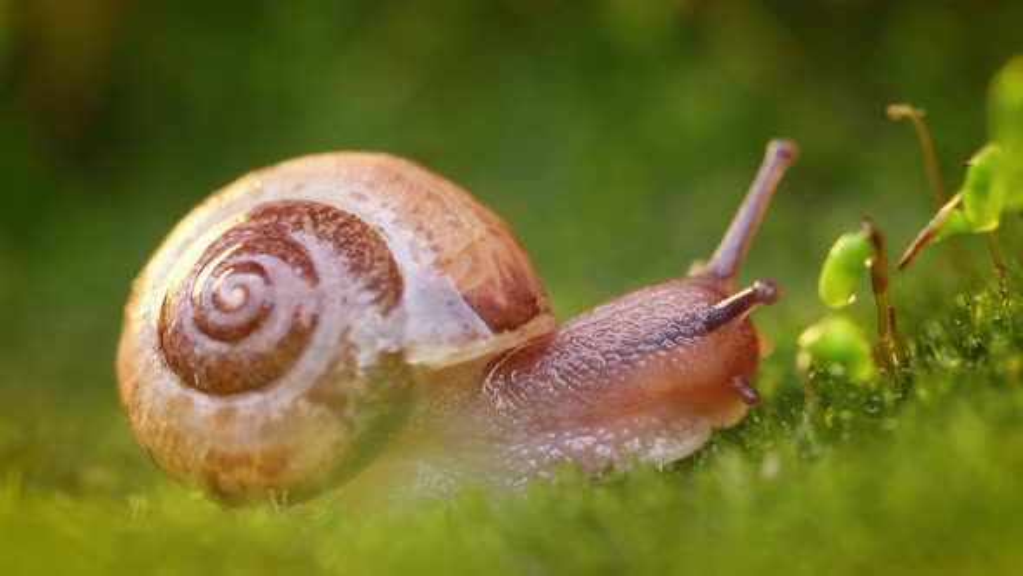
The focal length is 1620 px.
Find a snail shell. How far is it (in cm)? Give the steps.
Position in the image: (316, 320)
Endpoints: (125, 413), (507, 226)
Size in pixels = sqrt((507 - 125)**2 + (413 - 226)**2) = 425 px
Actual size ~ 1.6 cm
Depth = focal length * actual size / size in pixels = 1620 * 1.6 / 425 = 6.1 cm
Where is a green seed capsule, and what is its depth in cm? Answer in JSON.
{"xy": [983, 189], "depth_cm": 5.6}
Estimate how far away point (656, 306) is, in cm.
6.5
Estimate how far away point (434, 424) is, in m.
0.063
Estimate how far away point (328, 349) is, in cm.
6.0
